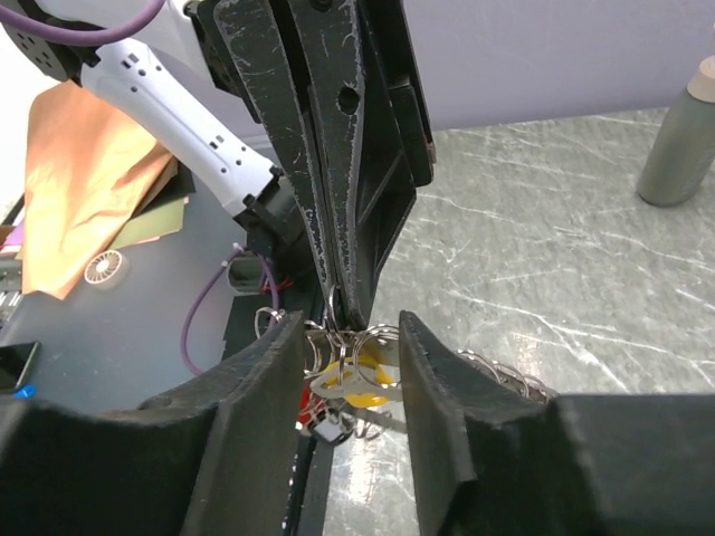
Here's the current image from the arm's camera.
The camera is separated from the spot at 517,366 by 466 millimeters.
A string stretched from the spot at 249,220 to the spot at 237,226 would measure 199 millimeters.
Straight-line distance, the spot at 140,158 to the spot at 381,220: 707 millimeters.
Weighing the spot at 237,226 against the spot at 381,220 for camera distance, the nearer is the spot at 381,220.
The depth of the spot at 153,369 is 555 millimeters.
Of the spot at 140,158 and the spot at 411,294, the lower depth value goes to the spot at 411,294.
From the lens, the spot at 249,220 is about 486 millimeters away.
